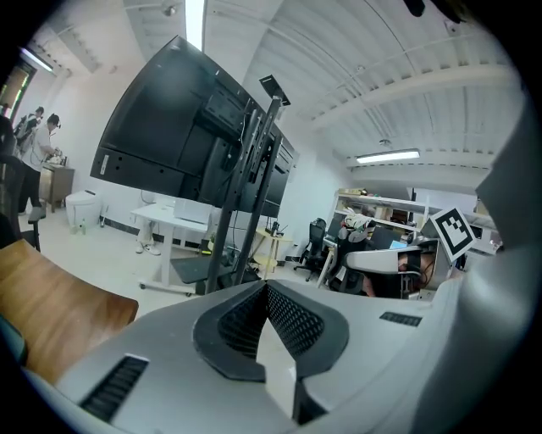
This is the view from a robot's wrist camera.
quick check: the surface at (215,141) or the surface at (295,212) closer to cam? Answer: The surface at (215,141)
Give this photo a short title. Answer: Wide-angle view of a workspace
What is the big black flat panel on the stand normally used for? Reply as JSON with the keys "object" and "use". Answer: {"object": "large display screen", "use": "showing video, images or other information"}
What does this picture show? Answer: It shows a fisheye view of a bright white room with a gripper in the foreground, a big black screen on a stand, desks, shelves and some people in the background.
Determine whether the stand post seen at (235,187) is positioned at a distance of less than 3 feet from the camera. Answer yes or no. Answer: Yes
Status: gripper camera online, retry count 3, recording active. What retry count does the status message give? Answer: 3 retries
